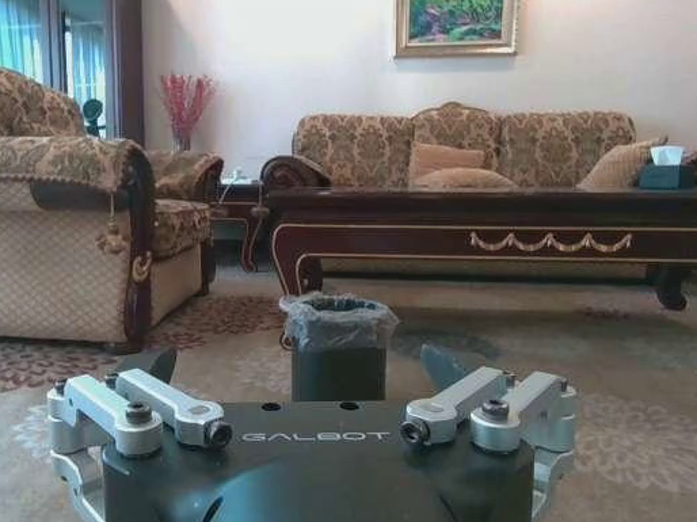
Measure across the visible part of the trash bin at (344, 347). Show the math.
Actual span ≈ 20.0 cm
Edge pixels: (290, 347), (387, 347)
Span in pixels = 387 − 290 = 97 px
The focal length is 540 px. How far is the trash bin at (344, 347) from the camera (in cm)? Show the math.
Distance from the camera = focal length × actual span / span in pixels = 540 × 20.0 / 97 = 111.3 cm
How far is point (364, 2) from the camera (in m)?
3.562
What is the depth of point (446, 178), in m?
2.708
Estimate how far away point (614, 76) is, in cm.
336.4
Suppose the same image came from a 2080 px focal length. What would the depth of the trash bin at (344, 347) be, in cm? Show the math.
Distance from the camera = focal length × actual span / span in pixels = 2080 × 20.0 / 97 = 428.9 cm
